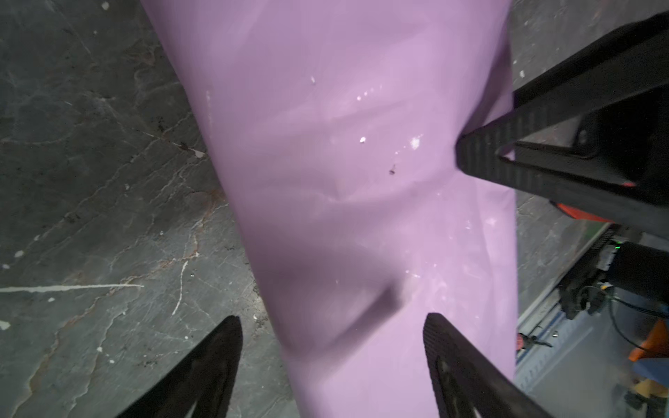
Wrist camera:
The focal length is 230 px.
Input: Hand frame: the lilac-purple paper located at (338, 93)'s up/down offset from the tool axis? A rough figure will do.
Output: up by 83 mm
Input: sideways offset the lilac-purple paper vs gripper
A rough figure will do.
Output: right by 2 mm
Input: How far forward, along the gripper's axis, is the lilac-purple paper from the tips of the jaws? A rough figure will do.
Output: 7 mm
